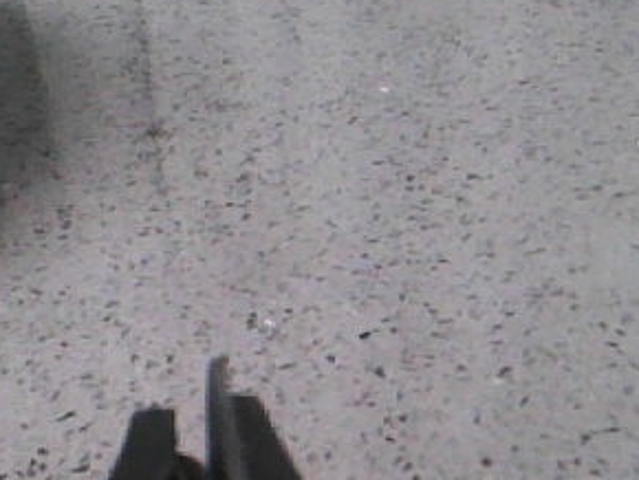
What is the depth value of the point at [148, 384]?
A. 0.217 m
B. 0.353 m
A.
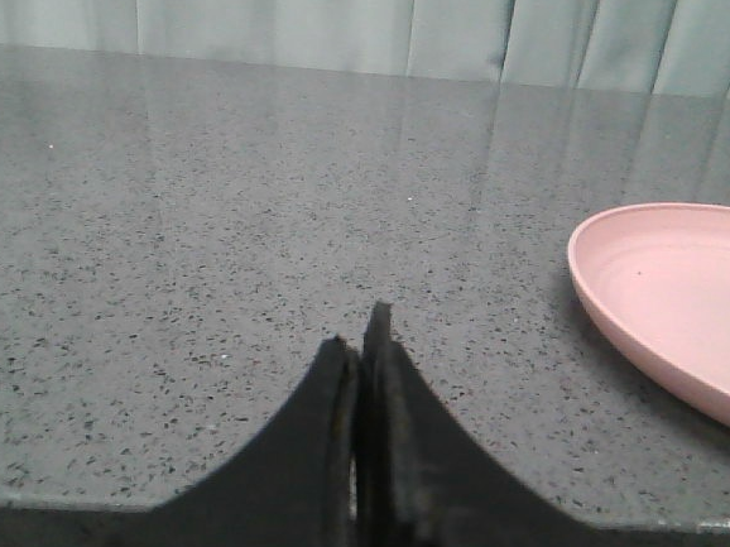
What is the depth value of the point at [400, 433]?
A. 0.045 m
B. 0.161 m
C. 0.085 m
C.
